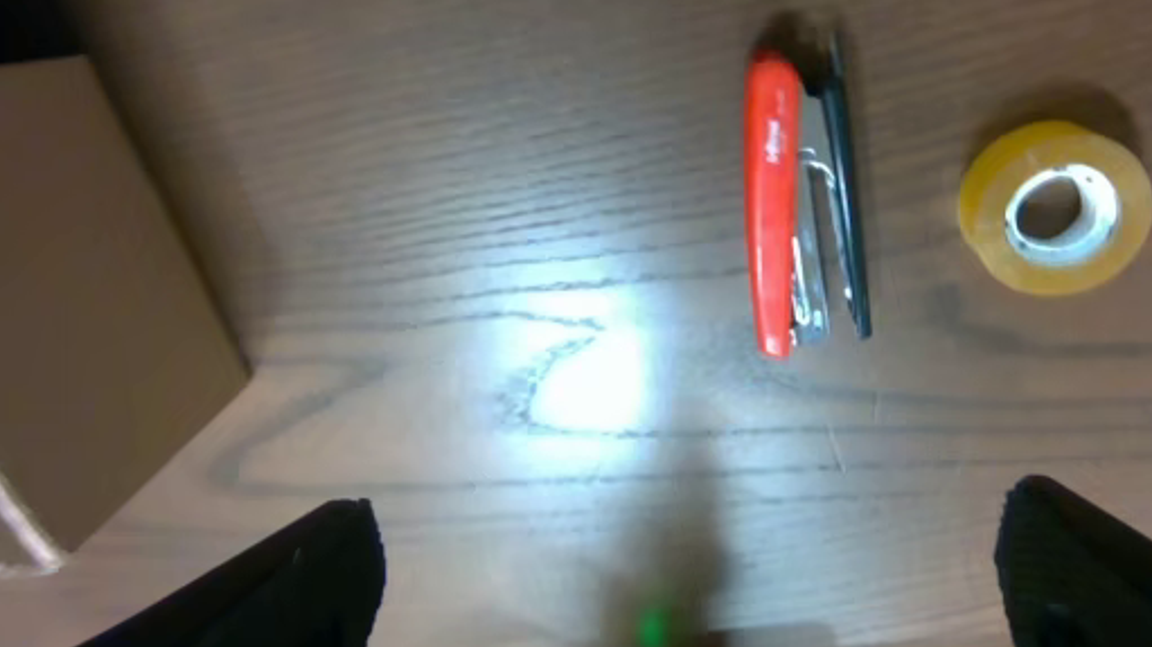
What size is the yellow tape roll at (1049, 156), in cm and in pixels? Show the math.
Physical size ≈ 5.9 cm
Opposite edges: (992, 143), (1120, 271)
Size in pixels = sqrt((1120 - 992)^2 + (271 - 143)^2) = 181 px
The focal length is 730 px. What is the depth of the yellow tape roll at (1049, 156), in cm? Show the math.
Distance = focal length * physical size / size in pixels = 730 * 5.9 / 181 = 23.8 cm
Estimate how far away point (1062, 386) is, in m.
0.275
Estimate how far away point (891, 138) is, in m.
0.241
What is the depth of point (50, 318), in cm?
21.9
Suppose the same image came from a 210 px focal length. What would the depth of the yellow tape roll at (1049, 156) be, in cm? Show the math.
Distance = focal length * physical size / size in pixels = 210 * 5.9 / 181 = 6.8 cm
